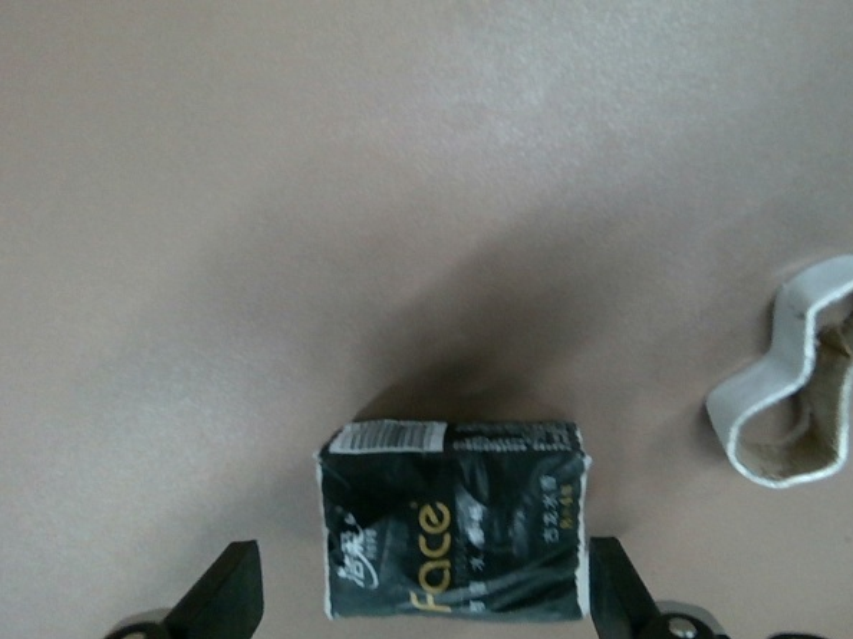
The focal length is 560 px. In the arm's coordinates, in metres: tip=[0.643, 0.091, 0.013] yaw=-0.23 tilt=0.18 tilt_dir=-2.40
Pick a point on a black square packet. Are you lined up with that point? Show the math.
Black square packet: pixel (453, 520)
Spot straight below the gripper: (426, 549)
Error right in the image ≈ 0.009 m
Error up in the image ≈ 0.017 m
Image right, in the arm's axes = (cos(yaw), sin(yaw)) = (cos(-0.23), sin(-0.23)) = (0.974, -0.228)
Image up, in the arm's axes = (-sin(yaw), cos(yaw)) = (0.228, 0.974)
Move = error right × image right + error up × image up = 0.009 × (0.974, -0.228) + 0.017 × (0.228, 0.974) = (0.013, 0.015) m
New position = tip + move = (0.643, 0.091) + (0.013, 0.015) = (0.656, 0.106) m
Distance to move = √(0.013² + 0.015²) = 0.01985 m
Lined up (within 0.02 m)? 0.01985 < 0.02, so yes
